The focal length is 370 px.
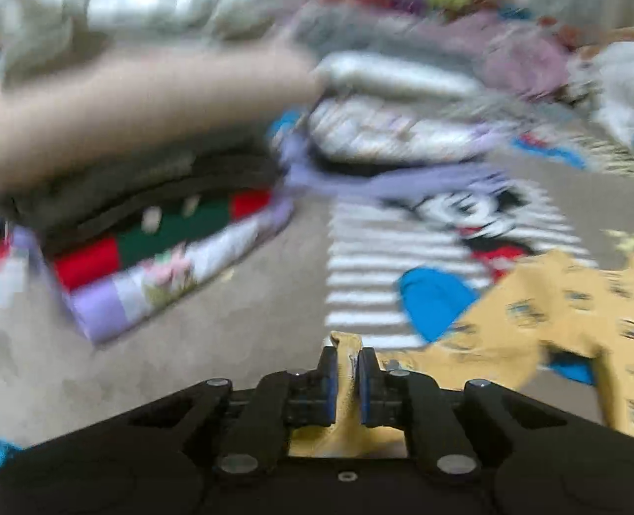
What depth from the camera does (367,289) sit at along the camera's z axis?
11.34 inches

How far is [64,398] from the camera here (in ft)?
0.623

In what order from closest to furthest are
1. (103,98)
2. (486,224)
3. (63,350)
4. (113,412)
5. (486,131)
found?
(103,98) < (113,412) < (63,350) < (486,224) < (486,131)

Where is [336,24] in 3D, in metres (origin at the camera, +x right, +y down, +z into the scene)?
(0.016, -0.250, 0.340)

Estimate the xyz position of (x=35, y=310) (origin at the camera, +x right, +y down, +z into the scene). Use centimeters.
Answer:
(-24.9, 4.3, 25.2)

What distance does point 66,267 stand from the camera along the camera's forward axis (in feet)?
0.675

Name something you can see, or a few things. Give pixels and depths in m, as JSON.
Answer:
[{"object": "grey printed mat", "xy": [258, 308], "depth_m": 0.268}]

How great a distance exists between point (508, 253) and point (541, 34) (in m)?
1.496

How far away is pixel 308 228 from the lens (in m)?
0.356

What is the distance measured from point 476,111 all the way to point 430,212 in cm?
15.0

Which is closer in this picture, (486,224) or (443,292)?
(443,292)

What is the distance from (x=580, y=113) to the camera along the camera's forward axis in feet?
3.427

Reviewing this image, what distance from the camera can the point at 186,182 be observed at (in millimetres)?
249

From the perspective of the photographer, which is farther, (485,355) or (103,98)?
(485,355)

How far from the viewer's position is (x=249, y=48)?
0.746 ft

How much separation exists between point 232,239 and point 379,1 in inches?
59.46

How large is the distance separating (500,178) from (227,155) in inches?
13.65

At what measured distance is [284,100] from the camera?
9.61 inches
